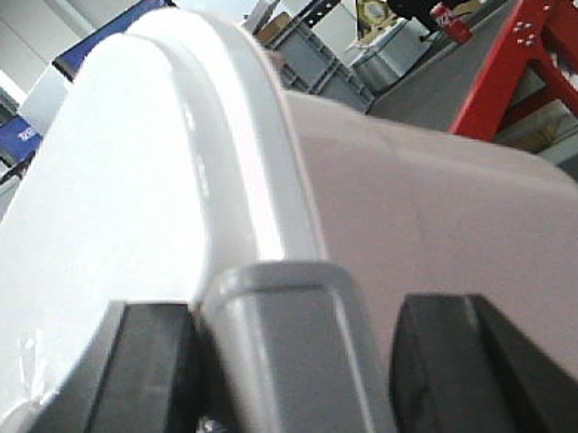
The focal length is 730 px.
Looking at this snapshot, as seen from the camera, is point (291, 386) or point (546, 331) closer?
point (291, 386)

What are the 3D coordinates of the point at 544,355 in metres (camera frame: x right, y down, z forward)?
(0.032, 0.017, 0.095)

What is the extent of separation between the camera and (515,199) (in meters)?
0.226

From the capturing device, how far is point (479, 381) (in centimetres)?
9.1

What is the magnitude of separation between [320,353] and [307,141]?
0.065m

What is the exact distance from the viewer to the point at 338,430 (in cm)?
9.4

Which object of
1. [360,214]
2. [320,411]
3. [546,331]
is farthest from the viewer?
[546,331]

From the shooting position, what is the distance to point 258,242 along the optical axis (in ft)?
0.395

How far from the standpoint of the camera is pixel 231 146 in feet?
0.436

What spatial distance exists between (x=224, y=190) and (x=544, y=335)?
0.131 meters

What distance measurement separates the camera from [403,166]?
0.184 m

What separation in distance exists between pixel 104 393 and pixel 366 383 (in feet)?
0.109

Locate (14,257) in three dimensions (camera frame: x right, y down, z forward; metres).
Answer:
(-0.078, 0.011, 0.212)

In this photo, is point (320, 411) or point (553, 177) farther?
point (553, 177)

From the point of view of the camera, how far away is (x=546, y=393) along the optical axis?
8.6 centimetres

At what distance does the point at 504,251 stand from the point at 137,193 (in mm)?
110

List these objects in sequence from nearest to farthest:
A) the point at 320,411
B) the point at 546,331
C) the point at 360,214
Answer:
1. the point at 320,411
2. the point at 360,214
3. the point at 546,331

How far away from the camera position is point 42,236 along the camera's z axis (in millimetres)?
196

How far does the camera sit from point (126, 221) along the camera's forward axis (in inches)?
5.93

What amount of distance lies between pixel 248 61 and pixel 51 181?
79 mm

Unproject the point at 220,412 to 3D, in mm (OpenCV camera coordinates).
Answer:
(-9, 27, 103)

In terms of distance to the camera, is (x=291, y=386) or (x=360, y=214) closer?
(x=291, y=386)

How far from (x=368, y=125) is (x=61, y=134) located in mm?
84
